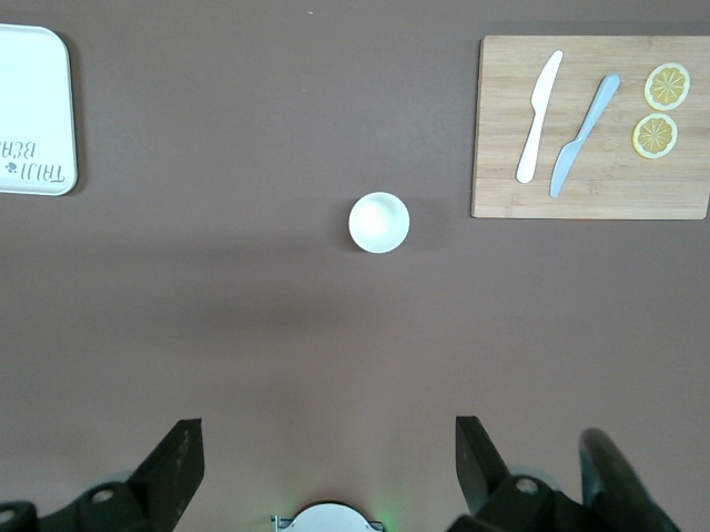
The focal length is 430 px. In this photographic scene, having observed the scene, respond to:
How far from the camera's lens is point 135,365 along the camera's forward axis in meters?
0.67

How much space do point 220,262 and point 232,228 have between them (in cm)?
5.4

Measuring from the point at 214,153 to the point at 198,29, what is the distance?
163mm

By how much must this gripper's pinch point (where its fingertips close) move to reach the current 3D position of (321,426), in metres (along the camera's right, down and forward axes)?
(-0.047, 0.195, 0.524)

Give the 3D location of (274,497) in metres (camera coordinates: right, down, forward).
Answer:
(-0.139, 0.385, 0.715)

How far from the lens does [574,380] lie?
66.9cm

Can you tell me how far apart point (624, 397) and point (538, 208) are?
0.34m

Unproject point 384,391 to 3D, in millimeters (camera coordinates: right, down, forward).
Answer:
(42, 195, 675)

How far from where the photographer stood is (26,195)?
617mm

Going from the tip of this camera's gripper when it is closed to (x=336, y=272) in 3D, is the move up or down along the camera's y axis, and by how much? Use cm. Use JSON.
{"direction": "up", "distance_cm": 5.3}

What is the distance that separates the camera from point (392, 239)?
0.57 metres

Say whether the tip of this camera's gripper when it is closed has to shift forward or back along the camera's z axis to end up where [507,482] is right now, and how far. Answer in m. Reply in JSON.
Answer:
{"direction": "back", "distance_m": 0.057}

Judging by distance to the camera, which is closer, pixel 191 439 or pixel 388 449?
pixel 191 439

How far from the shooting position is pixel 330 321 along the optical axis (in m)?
0.65

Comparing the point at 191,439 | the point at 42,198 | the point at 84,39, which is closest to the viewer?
the point at 191,439

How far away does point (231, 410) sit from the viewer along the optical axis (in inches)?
26.88

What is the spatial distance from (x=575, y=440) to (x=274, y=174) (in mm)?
631

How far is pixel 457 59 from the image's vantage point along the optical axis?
0.58 metres

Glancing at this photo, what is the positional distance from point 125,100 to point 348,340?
0.47m

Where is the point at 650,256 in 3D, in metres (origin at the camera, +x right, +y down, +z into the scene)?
(0.433, -0.017, 0.628)

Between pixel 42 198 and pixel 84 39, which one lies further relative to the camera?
pixel 42 198

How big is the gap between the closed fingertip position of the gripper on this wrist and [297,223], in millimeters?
482

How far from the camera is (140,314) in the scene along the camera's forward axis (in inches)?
25.68

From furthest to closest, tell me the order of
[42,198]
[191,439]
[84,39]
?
[42,198] > [84,39] > [191,439]

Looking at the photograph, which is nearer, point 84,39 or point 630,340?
point 84,39

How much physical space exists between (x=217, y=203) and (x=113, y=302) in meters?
0.23

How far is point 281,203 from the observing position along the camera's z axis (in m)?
0.62
